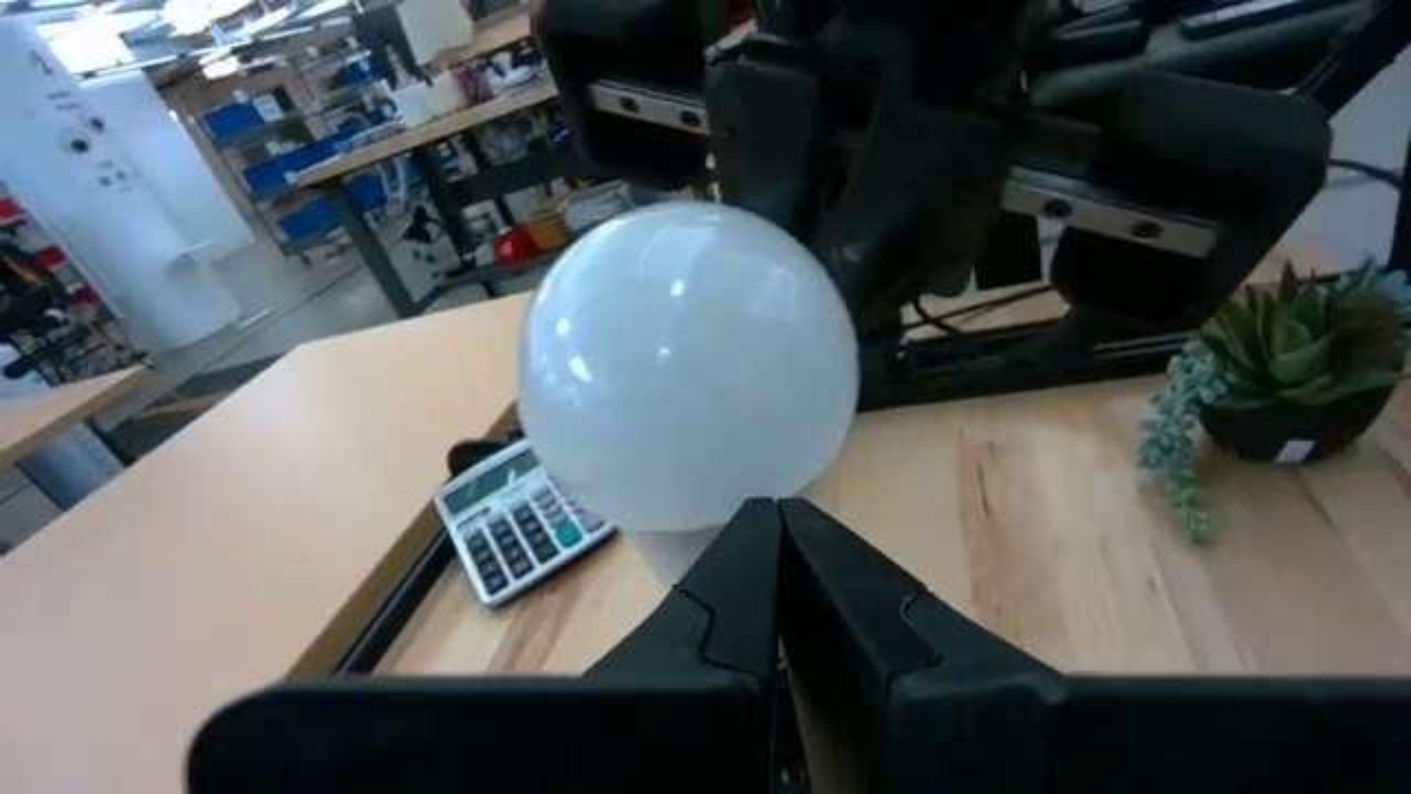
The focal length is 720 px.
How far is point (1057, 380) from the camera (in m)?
0.56
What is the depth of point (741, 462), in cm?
11.8
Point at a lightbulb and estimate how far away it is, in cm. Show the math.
Pixel: (688, 340)
Endpoints: (519, 367), (856, 367)
Apparent size = 856 − 519 = 337 px
True size ≈ 6.0 cm
Depth = focal length × true size / apparent size = 720 × 6.0 / 337 = 12.8 cm
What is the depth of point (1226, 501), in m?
0.42
